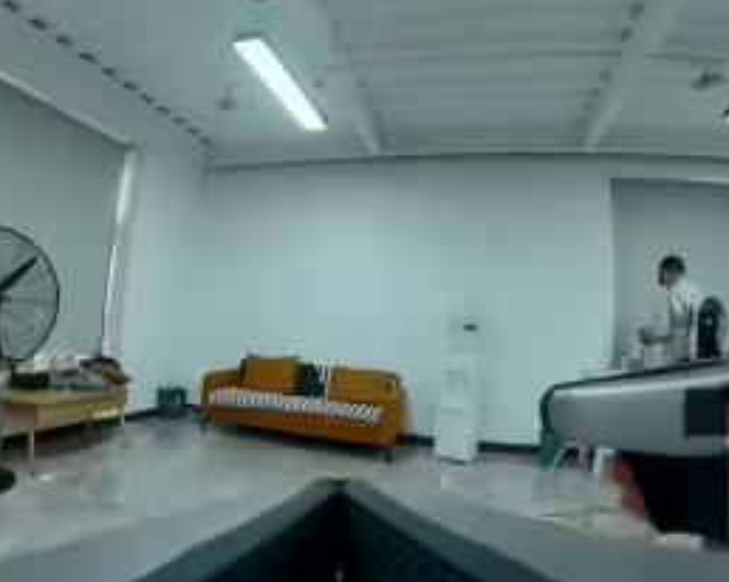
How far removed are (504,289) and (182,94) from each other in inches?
132.54

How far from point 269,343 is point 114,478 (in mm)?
2106

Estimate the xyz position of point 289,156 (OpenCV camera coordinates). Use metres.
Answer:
(-0.766, -1.395, 4.232)

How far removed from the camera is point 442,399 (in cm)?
345.3

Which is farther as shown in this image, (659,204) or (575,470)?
(659,204)

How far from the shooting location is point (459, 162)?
13.160ft

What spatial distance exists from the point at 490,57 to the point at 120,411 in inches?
146.33

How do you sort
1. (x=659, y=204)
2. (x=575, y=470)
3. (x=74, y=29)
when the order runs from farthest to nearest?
1. (x=659, y=204)
2. (x=575, y=470)
3. (x=74, y=29)

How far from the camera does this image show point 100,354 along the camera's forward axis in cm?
342.7

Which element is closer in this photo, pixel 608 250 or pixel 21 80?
pixel 21 80

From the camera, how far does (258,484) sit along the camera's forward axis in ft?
8.517

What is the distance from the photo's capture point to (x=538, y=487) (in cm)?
278.9

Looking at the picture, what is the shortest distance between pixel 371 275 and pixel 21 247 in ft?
9.541

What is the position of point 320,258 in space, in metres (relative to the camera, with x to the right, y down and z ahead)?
(-0.432, -0.322, 4.191)

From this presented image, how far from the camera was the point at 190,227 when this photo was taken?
14.197 ft

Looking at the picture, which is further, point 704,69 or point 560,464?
point 560,464

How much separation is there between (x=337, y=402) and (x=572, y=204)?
2.776 metres

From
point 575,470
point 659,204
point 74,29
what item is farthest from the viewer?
point 659,204

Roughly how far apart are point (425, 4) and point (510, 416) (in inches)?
127.99

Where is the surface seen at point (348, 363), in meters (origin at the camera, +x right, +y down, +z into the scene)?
(-0.143, 0.688, 4.021)

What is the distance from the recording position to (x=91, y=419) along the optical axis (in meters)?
3.173

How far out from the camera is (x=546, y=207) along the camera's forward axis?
3.780 metres

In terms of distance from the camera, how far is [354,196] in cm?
419.4
